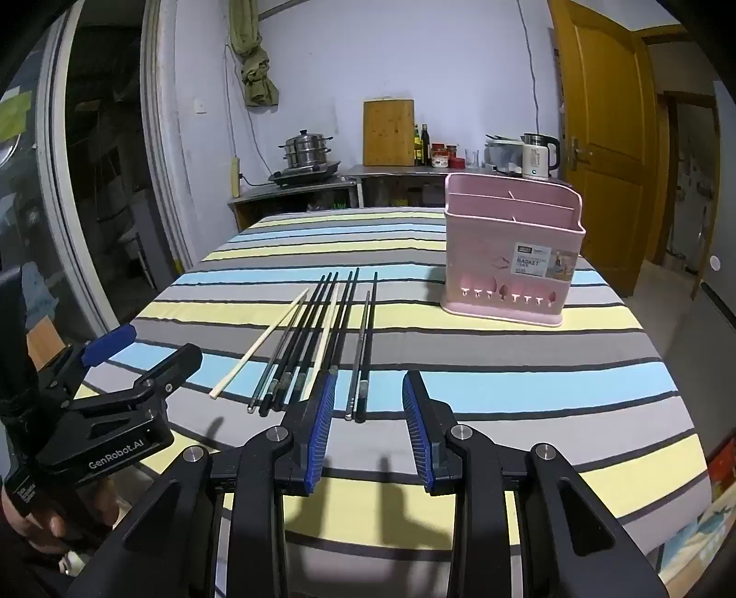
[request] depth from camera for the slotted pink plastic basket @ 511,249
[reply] 24.4 cm
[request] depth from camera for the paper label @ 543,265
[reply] 23.9 cm
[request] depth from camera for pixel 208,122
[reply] 110.0 cm
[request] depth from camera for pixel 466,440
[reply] 7.3 cm
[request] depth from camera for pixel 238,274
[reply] 45.0 cm
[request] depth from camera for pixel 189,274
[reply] 48.6 cm
